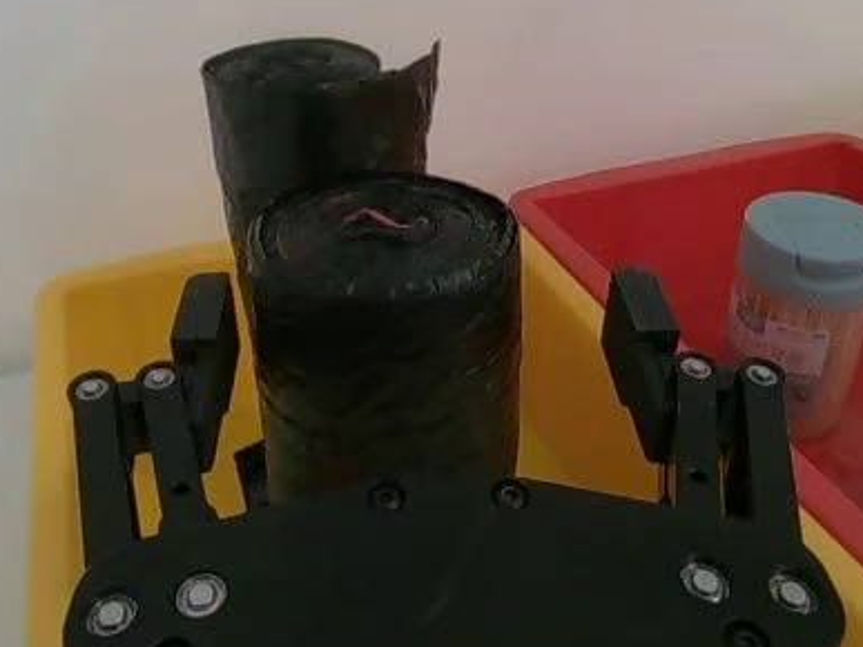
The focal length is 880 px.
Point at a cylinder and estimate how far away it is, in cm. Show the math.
Position in the image: (384, 277)
Opposite edges: (256, 345), (518, 318)
Span in pixels = √((518 - 256)² + (345 - 318)²) = 263 px
True span ≈ 4.7 cm
Depth = focal length · true span / span in pixels = 880 · 4.7 / 263 = 15.7 cm
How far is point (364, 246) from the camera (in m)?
0.154
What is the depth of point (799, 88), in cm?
48.4
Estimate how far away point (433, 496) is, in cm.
11.2
